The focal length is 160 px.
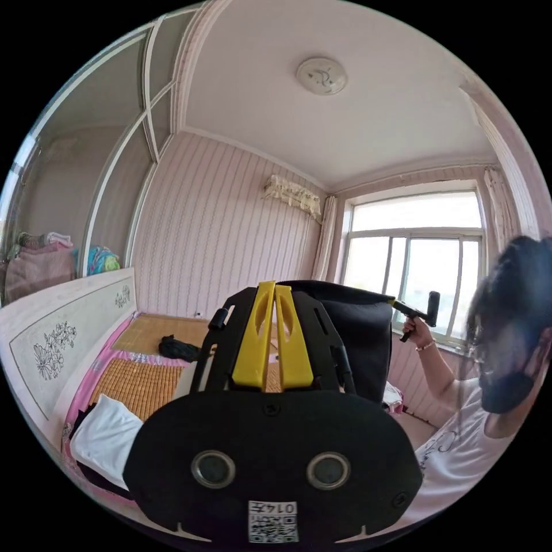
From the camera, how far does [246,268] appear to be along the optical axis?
2.578 m

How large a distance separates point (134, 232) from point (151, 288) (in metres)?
0.831

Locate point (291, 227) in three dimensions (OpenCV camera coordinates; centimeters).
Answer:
(25.9, -98.0, 283.1)

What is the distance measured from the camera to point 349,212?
2909 mm

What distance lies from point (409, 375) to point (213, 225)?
3.431m

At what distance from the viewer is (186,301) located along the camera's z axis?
219.3cm

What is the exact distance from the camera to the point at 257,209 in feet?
8.132

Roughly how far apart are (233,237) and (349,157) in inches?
90.31

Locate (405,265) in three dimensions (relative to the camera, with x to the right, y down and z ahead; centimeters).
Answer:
(192.5, -24.5, 198.0)

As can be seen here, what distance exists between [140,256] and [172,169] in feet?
4.390

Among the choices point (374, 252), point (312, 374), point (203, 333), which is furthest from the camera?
point (374, 252)

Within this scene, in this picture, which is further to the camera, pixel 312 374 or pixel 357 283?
pixel 357 283

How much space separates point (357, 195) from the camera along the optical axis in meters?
2.576

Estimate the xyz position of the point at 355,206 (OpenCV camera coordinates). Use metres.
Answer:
(1.619, -1.551, 2.928)

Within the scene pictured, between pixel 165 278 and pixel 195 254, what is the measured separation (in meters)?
0.566

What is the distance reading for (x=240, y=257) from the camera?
2490 millimetres

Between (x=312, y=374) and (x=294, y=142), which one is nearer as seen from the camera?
(x=312, y=374)

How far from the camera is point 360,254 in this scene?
2752 millimetres

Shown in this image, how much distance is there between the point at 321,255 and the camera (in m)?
3.050

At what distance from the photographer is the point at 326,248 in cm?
300.0

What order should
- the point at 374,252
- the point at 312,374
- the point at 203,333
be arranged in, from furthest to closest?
the point at 374,252, the point at 203,333, the point at 312,374

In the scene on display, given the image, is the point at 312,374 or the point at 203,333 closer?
the point at 312,374

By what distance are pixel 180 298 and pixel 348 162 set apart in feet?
11.355
